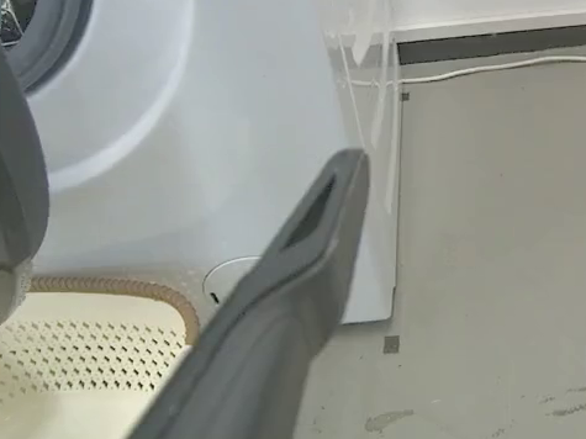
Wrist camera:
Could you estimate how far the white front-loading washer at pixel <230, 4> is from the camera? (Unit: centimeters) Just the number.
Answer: 40.9
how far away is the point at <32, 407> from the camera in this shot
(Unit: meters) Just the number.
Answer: 0.720
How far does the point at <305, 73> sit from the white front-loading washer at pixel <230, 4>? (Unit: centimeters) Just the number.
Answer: 6.8
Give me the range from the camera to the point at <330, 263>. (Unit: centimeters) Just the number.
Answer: 9.0
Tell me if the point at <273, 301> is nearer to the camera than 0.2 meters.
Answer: Yes.
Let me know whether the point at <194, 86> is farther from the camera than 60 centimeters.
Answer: No.
